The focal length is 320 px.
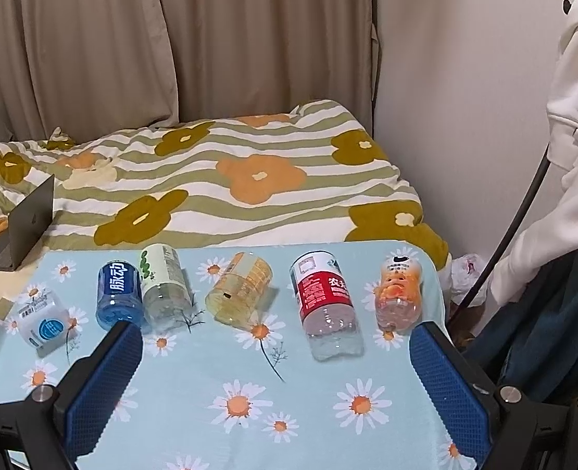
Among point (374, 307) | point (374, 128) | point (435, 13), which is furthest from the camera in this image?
point (374, 128)

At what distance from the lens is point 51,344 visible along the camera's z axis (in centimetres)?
35.0

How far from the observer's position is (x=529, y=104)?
52.5cm

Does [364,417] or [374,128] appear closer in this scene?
[364,417]

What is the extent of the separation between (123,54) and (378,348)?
1562mm

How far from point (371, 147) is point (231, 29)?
87.5 centimetres

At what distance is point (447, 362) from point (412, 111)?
1.223 metres

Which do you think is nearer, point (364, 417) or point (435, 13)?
point (364, 417)

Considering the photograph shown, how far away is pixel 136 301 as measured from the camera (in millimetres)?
367

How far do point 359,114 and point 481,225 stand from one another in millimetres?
971

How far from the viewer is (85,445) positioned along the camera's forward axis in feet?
0.193

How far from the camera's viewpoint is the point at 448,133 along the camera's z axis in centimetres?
89.2

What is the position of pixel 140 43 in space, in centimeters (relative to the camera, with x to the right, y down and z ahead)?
(-68.2, -89.9, 118.3)

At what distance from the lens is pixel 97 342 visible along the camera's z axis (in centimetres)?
36.4

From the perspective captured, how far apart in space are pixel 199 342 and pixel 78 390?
32.8 cm

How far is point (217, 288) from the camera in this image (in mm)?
371

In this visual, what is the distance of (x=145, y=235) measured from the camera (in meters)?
0.791

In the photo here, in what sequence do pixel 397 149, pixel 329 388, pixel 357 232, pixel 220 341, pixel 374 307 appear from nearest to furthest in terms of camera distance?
pixel 329 388
pixel 220 341
pixel 374 307
pixel 357 232
pixel 397 149

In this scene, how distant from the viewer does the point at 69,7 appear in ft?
3.211

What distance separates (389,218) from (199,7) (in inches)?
51.61

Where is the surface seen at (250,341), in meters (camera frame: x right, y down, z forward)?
(-0.047, 0.131, 0.377)

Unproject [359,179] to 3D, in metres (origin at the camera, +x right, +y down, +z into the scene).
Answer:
(0.219, -0.172, 0.970)

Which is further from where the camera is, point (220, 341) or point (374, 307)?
point (374, 307)
